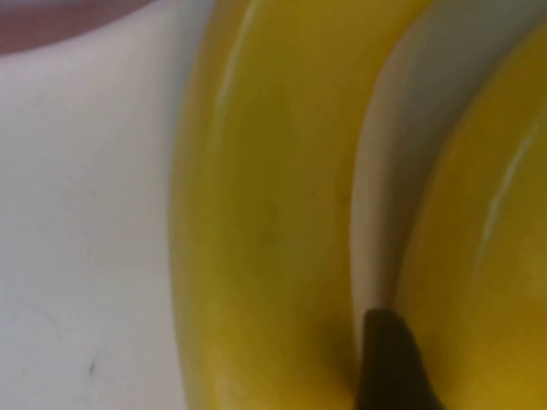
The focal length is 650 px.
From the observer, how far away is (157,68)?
0.17 m

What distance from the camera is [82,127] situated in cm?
16.8

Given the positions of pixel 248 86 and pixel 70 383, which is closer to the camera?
pixel 248 86

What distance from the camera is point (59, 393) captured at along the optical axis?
166 mm

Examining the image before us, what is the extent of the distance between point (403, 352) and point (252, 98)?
2.26 inches

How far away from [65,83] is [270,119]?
6.8cm

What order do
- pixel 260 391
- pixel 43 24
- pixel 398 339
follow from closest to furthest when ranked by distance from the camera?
pixel 398 339 → pixel 260 391 → pixel 43 24

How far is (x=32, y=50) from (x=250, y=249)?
0.08 meters

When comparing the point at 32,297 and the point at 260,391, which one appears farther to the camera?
the point at 32,297

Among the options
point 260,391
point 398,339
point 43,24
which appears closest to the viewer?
point 398,339

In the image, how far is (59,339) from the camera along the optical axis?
166mm

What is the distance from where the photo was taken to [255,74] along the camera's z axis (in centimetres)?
12.7

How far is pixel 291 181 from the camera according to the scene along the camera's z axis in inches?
5.10

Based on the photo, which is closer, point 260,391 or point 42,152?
point 260,391

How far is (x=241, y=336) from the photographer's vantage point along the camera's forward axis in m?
0.12

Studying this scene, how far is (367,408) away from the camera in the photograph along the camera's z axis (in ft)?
0.27

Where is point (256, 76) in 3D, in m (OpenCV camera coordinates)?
(-0.003, -0.025, 0.127)

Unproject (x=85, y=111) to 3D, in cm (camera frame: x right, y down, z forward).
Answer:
(-4.7, -2.4, 16.6)

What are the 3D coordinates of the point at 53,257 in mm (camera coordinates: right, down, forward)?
(-56, 13, 166)

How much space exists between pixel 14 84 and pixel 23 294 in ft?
0.17

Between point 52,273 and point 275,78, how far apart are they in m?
0.08

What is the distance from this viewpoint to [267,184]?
0.13m

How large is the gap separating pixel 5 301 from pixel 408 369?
0.12m
